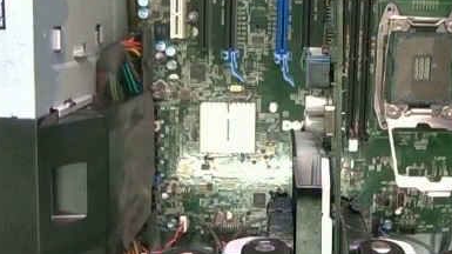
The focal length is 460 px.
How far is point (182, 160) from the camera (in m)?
0.380
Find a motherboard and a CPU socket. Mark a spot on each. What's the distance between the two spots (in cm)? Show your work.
Motherboard: at (244, 71), depth ≈ 37.5 cm
CPU socket: at (423, 77), depth ≈ 38.1 cm
Difference in the image plane ≈ 14.6 cm
Depth difference = 38.1 − 37.5 = 0.6 cm
Total distance = √(difference in the image plane² + depth difference²) = √(14.6² + 0.6²) = 14.6 cm
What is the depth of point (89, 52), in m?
0.295
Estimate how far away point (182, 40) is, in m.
0.369
